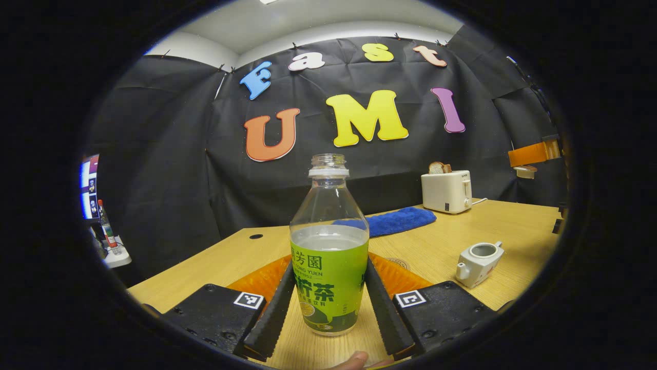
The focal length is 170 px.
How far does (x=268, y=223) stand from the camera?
2.079 feet

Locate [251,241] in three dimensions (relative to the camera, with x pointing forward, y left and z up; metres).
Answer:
(0.443, 0.242, -0.193)

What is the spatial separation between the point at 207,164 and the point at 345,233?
0.806 meters

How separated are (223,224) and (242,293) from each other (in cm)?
72.8

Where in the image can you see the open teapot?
(478, 262)

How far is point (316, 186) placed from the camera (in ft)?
0.348

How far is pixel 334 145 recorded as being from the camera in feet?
1.985

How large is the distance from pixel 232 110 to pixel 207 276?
2.756 ft

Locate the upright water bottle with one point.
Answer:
(329,257)

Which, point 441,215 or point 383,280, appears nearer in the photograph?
point 383,280

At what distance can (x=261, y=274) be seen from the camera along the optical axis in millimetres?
94

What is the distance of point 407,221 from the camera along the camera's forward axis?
0.419 meters

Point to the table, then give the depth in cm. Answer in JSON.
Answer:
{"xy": [451, 241], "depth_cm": 25.4}

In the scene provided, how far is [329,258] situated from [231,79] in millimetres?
1206

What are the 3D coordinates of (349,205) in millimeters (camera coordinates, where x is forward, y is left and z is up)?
(104, -14, -14)

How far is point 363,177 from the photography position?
595mm

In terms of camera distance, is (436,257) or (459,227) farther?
(459,227)

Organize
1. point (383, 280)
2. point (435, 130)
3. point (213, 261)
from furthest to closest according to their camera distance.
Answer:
point (435, 130)
point (213, 261)
point (383, 280)

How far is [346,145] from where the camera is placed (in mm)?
603

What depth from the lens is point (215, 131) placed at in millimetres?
643
